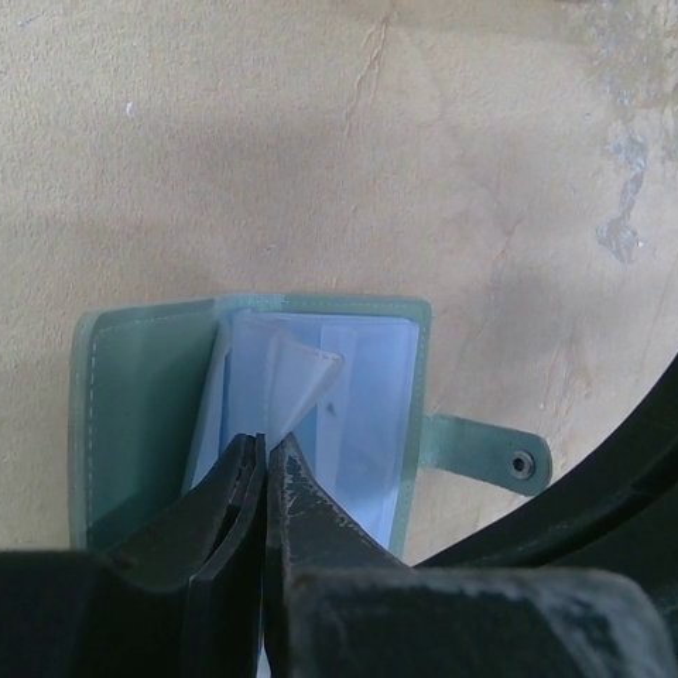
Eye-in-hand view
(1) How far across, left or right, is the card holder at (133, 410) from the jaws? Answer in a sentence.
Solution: Compared with the fingertips, the card holder at (133, 410) sits off to the side by 0.039 meters to the left.
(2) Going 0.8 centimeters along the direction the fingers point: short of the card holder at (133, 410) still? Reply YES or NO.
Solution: YES.
